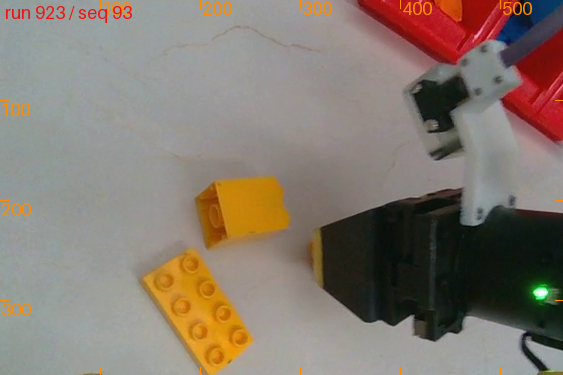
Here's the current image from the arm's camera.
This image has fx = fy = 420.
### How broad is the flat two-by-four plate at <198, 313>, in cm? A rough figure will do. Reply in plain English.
Close to 3 cm.

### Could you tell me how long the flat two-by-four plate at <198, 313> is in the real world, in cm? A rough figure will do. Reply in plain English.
I'd put the flat two-by-four plate at <198, 313> at 6 cm.

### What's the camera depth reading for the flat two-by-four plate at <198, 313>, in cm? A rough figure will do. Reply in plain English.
22 cm from the camera.

